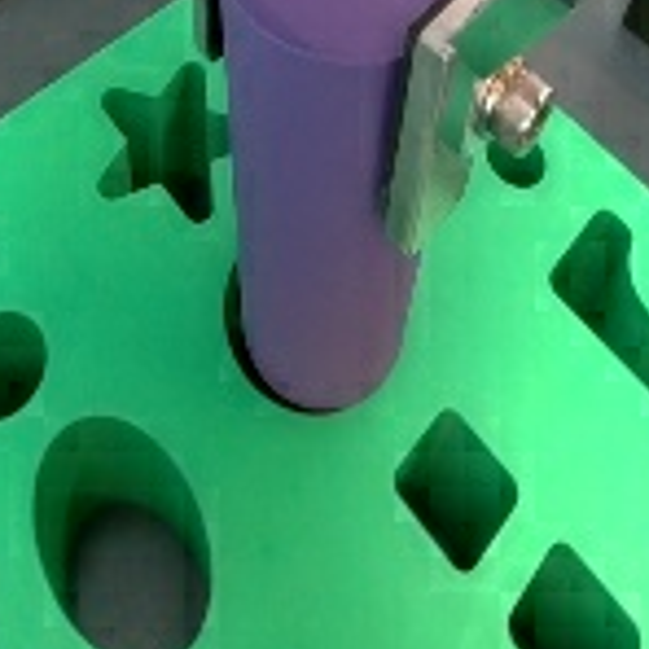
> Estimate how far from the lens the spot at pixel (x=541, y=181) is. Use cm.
The distance between the lens and the spot at pixel (x=541, y=181) is 24.5 cm.
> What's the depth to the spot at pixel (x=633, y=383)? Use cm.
The estimated depth of the spot at pixel (x=633, y=383) from the camera is 21.7 cm.
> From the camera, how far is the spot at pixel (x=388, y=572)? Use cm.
The estimated depth of the spot at pixel (x=388, y=572) from the camera is 18.4 cm.
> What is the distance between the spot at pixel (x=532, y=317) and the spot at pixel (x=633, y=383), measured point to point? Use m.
The direct distance between the spot at pixel (x=532, y=317) and the spot at pixel (x=633, y=383) works out to 0.032 m.
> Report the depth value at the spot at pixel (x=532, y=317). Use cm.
Looking through the camera, the spot at pixel (x=532, y=317) is about 22.1 cm away.
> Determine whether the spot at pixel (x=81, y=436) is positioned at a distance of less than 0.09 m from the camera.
no
